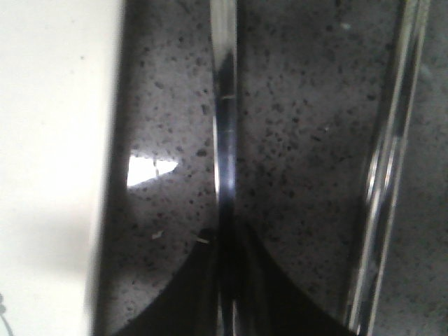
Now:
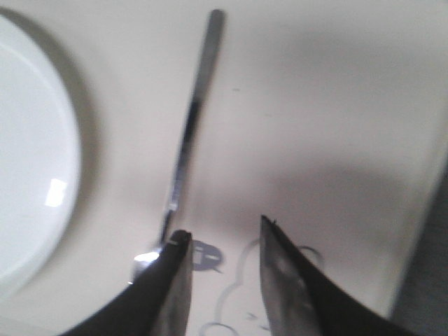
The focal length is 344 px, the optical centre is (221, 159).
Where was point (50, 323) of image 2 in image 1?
out of view
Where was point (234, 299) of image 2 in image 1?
out of view
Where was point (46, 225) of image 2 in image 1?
out of view
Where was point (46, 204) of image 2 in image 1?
out of view
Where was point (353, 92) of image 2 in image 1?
out of view
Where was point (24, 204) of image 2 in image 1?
out of view
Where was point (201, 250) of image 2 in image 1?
out of view
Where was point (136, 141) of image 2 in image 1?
out of view
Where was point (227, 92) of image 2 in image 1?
out of view
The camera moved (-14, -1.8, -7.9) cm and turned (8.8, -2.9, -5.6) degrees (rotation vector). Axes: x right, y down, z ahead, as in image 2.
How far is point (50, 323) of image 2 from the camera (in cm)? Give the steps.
Match in image 1: out of view, so can't triangulate
Depth by eye ≈ 20.9 cm
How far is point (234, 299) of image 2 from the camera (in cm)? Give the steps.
Match in image 1: out of view, so can't triangulate
Depth by eye ≈ 20.4 cm
